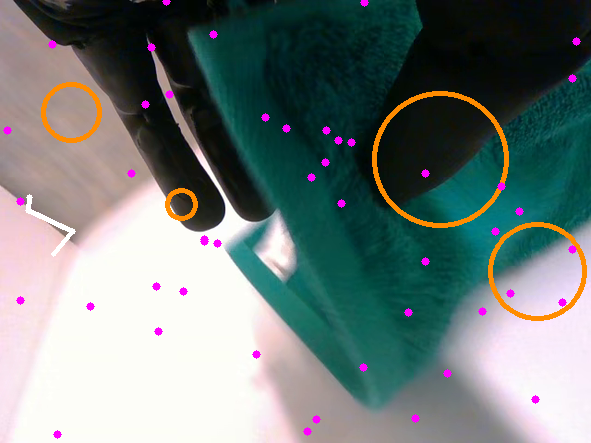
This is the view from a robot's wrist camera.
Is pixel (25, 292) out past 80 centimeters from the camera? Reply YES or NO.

NO

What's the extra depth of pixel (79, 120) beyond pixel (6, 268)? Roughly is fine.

13 centimeters.

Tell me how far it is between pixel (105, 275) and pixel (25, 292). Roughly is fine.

Estimated: 11 centimeters.

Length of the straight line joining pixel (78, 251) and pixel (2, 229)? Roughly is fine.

The distance is about 12 centimeters.

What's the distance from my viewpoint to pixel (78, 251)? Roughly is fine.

It's 64 centimeters away.

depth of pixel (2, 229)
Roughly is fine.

About 54 centimeters from the camera.

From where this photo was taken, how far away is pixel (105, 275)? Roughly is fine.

I'd say 50 centimeters.

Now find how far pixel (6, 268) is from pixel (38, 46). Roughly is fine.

About 35 centimeters.

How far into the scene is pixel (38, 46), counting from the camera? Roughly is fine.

Approximately 57 centimeters.

